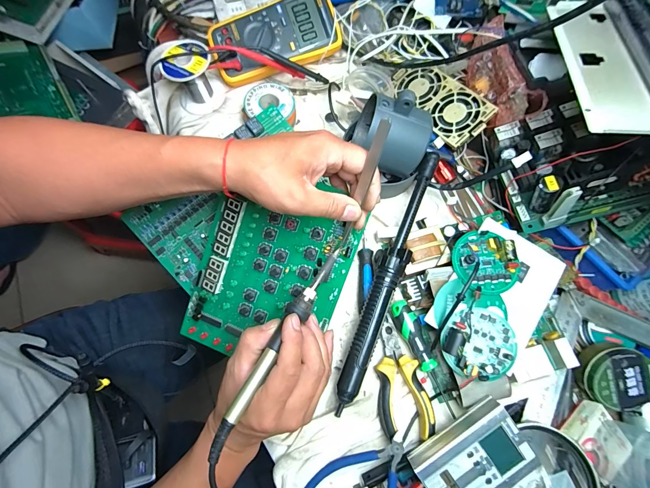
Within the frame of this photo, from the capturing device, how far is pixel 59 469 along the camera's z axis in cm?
28.5

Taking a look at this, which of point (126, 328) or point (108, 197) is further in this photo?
point (126, 328)

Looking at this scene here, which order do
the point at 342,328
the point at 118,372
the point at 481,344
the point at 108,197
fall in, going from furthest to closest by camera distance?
the point at 118,372
the point at 342,328
the point at 481,344
the point at 108,197

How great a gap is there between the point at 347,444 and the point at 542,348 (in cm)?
22.8

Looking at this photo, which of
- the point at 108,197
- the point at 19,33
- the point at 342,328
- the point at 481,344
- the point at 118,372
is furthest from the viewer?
the point at 19,33

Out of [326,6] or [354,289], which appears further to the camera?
[326,6]

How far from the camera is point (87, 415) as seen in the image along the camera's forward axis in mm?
336

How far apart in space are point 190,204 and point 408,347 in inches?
11.88

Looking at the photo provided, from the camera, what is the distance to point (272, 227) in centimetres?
33.8

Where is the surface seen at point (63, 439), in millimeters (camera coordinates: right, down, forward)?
(-255, 190, 295)

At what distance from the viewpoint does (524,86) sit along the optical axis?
0.368 m

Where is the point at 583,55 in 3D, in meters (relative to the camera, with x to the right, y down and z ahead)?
(0.237, -0.174, 0.303)

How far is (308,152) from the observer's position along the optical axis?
24.9 centimetres

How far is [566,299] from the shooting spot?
383 millimetres

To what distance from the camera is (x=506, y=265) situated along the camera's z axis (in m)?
0.349

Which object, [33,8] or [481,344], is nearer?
[481,344]

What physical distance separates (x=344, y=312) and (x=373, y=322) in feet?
0.169

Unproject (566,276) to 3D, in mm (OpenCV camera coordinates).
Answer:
(281, 38, 382)

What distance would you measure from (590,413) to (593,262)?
0.536ft

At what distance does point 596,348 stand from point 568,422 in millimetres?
86

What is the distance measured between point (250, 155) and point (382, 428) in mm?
307

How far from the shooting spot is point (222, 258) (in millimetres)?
346

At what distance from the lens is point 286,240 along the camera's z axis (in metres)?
0.337
